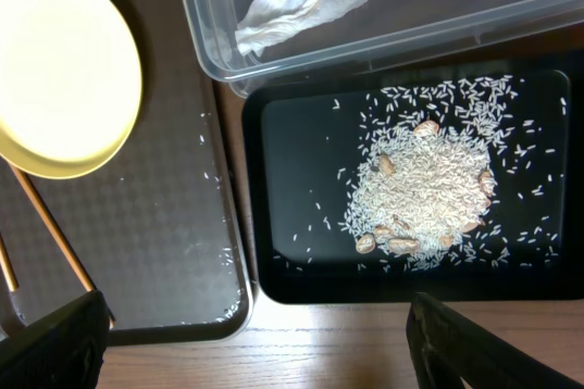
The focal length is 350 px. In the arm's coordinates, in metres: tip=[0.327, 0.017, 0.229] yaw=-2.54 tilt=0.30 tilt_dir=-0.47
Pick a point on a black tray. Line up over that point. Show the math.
Black tray: at (292, 170)
Going straight down, the gripper lands at: (292, 190)
Error right in the picture ≈ -0.001 m
Error up in the picture ≈ 0.019 m
Picture right, in the arm's axes = (cos(yaw), sin(yaw)) = (cos(-2.54), sin(-2.54)) = (-0.824, -0.566)
Picture up, in the arm's axes = (-sin(yaw), cos(yaw)) = (0.566, -0.824)
Move = error right × picture right + error up × picture up = -0.001 × (-0.824, -0.566) + 0.019 × (0.566, -0.824) = (0.012, -0.015) m
New position = tip + move = (0.327, 0.017) + (0.012, -0.015) = (0.339, 0.002) m
Length of the move = √(0.012² + (-0.015)²) = 0.019 m
Lined up to begin with (within 0.02 m)? 0.019 < 0.02, so yes
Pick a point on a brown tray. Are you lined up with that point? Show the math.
Brown tray: at (144, 215)
Going straight down, the gripper lands at: (292, 190)
Error right in the picture ≈ -0.149 m
Error up in the picture ≈ -0.031 m
Picture right, in the arm's axes = (cos(yaw), sin(yaw)) = (cos(-2.54), sin(-2.54)) = (-0.824, -0.566)
Picture up, in the arm's axes = (-sin(yaw), cos(yaw)) = (0.566, -0.824)
Move = error right × picture right + error up × picture up = -0.149 × (-0.824, -0.566) + (-0.031) × (0.566, -0.824) = (0.105, 0.110) m
New position = tip + move = (0.327, 0.017) + (0.105, 0.110) = (0.432, 0.127) m
Length of the move = √(0.105² + 0.110²) = 0.152 m
Lined up (within 0.02 m)? 0.152 ≥ 0.02, so no
